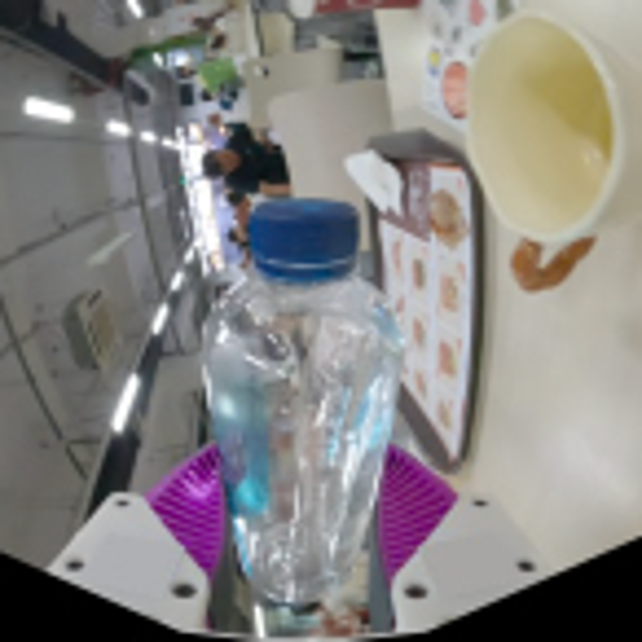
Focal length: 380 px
the patterned box at (428, 261) depth (from camera): 44.2 cm.
the cream mug at (560, 134) z distance from camera: 15.3 cm.
viewer distance to the spot at (578, 182): 15.3 cm.
the spot at (494, 15) distance from lens: 20.0 cm.
camera depth of the spot at (560, 46): 9.9 cm.
depth of the spot at (41, 169): 359.9 cm.
